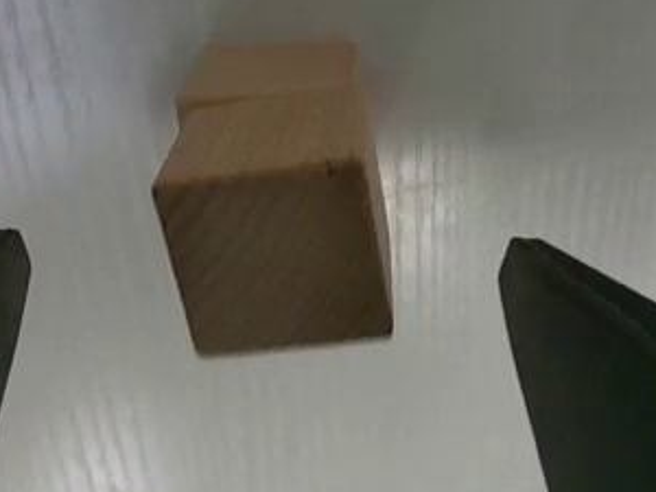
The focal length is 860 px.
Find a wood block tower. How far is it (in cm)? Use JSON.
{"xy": [274, 219], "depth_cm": 11.6}
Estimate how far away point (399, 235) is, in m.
0.181
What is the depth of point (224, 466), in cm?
21.2
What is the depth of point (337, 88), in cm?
14.1
